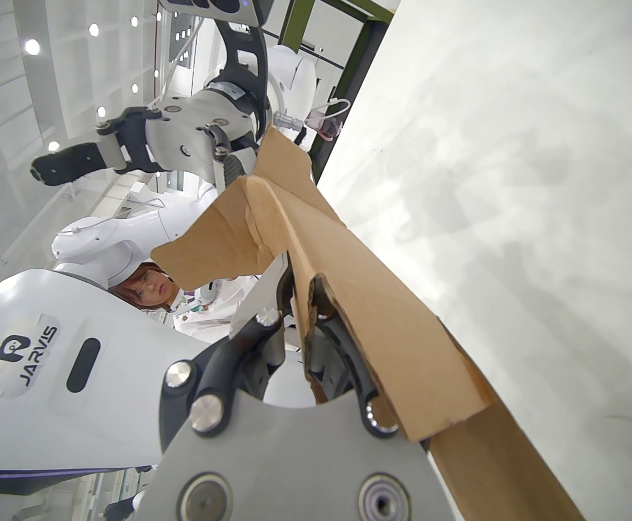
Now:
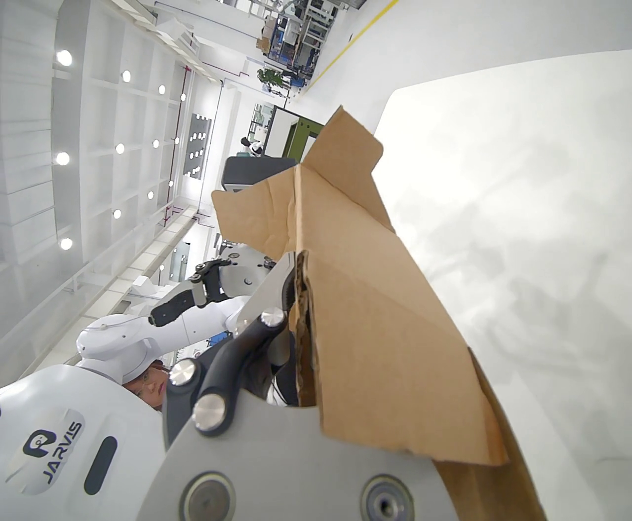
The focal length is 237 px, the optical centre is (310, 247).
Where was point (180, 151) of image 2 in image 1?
[164, 30]
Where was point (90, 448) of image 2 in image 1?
[69, 350]
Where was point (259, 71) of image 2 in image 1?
out of view
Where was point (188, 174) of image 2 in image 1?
[176, 62]
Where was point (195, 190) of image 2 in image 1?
[184, 82]
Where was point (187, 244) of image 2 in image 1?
hidden
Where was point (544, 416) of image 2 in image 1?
[552, 360]
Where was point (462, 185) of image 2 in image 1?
[519, 62]
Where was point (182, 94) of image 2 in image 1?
out of view
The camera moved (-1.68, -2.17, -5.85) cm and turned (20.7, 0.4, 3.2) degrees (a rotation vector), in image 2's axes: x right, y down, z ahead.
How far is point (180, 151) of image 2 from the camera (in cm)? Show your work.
Same point in image 1: (164, 30)
Lens distortion: too large to triangulate
Depth by eye ≈ 678.4 cm
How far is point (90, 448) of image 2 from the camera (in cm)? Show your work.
Same point in image 1: (69, 350)
Lens distortion: too large to triangulate
Depth by eye ≈ 26.2 cm
